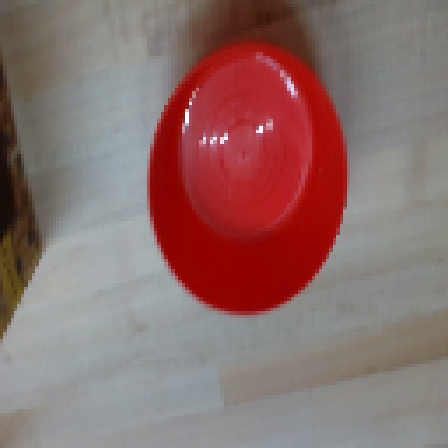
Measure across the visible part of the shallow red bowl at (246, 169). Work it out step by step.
True size ≈ 11.3 cm
Edges: (152, 178), (344, 178)
Apparent size = 344 - 152 = 192 px
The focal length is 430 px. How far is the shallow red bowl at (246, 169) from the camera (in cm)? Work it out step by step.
Distance = focal length × true size / apparent size = 430 × 11.3 / 192 = 25.3 cm
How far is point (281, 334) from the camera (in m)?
0.323
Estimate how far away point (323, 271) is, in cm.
30.4
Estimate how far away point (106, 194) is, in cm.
28.5
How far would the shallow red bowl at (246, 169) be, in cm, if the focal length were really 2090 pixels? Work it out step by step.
Distance = focal length × true size / apparent size = 2090 × 11.3 / 192 = 123.0 cm
